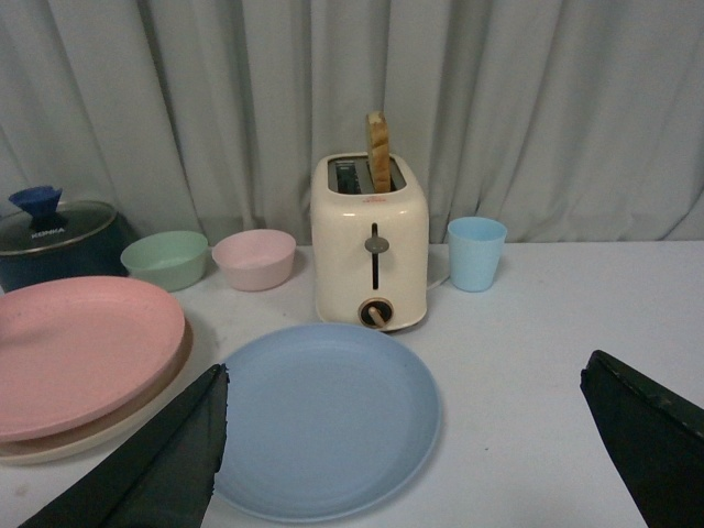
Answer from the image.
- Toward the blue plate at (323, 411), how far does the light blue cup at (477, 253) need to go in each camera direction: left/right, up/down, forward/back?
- left: 0.188 meters, then down: 0.157 meters, then back: 0.142 meters
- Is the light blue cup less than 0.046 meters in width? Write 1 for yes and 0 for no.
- 0
